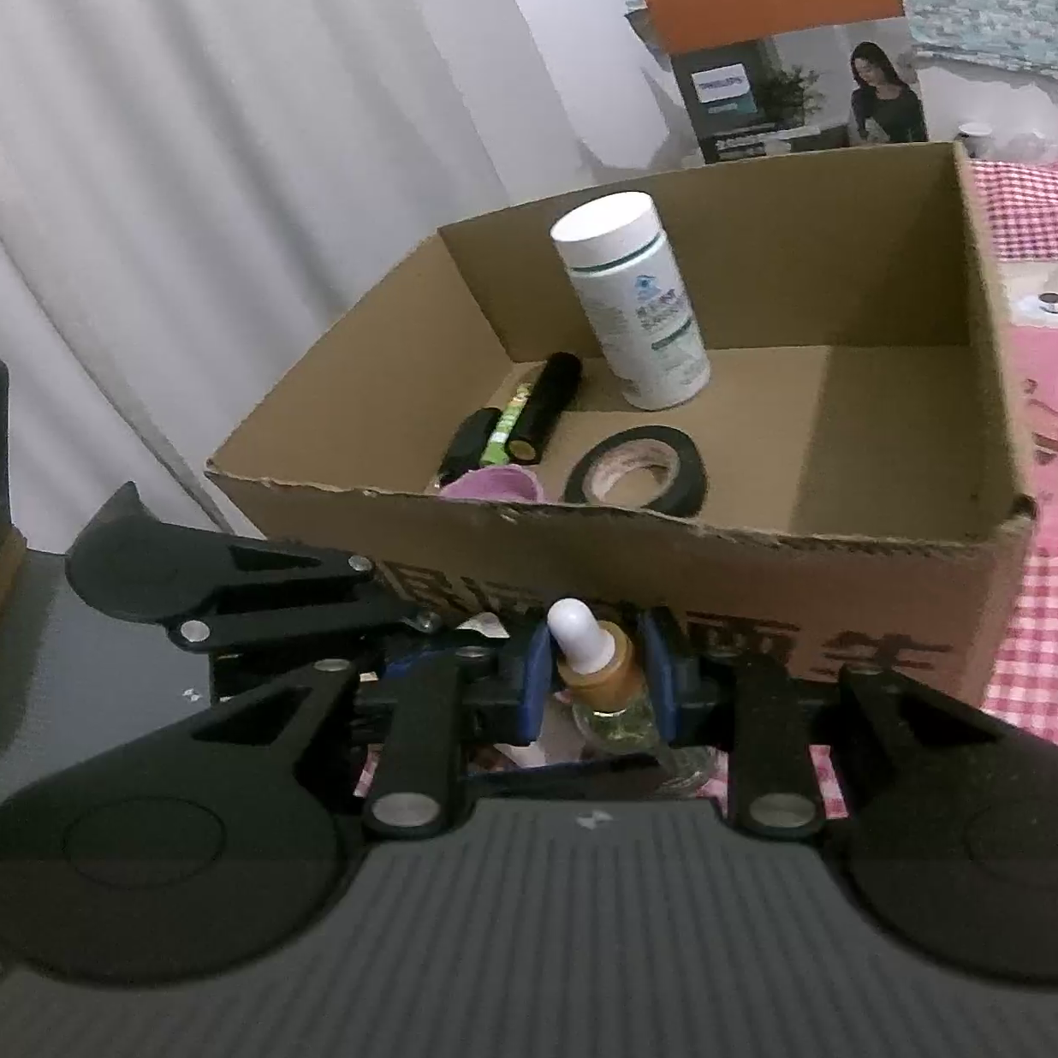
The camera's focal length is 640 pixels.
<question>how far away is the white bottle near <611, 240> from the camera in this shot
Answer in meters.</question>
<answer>~0.290 meters</answer>
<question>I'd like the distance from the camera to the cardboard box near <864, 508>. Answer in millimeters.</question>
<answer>~269 millimeters</answer>
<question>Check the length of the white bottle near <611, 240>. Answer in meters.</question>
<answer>~0.120 meters</answer>
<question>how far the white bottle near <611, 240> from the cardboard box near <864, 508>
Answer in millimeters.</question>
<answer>~170 millimeters</answer>
